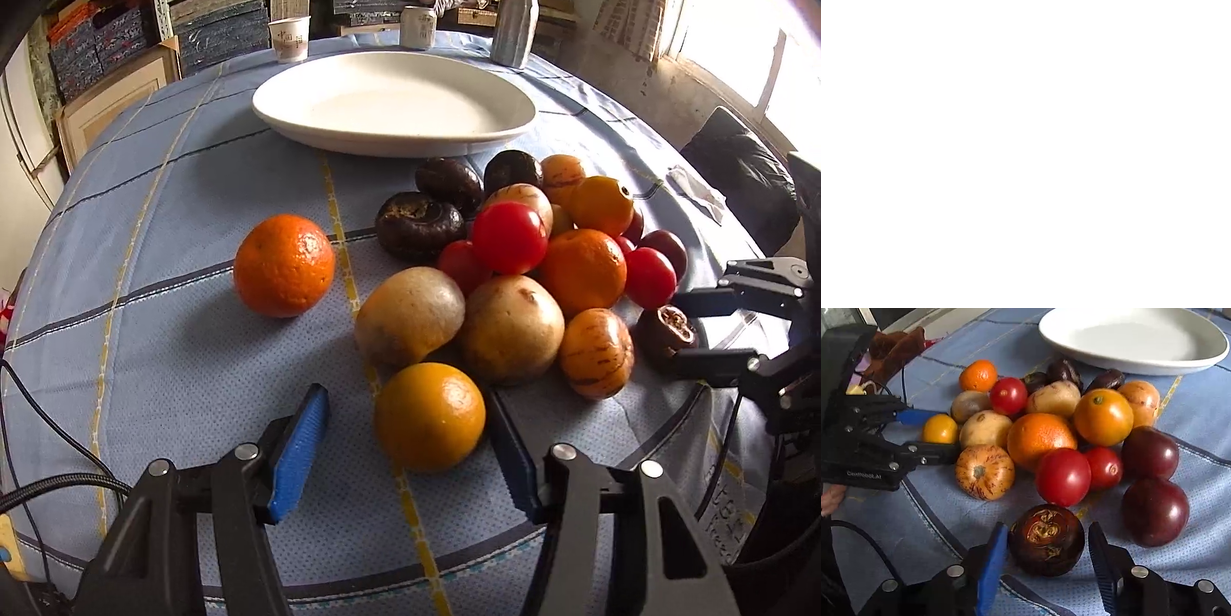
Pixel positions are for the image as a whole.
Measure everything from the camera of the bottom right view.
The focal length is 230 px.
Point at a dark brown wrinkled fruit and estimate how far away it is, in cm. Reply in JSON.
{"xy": [1047, 539], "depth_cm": 11.1}
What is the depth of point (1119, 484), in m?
0.15
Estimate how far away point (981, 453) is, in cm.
14.9
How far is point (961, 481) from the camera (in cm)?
14.7
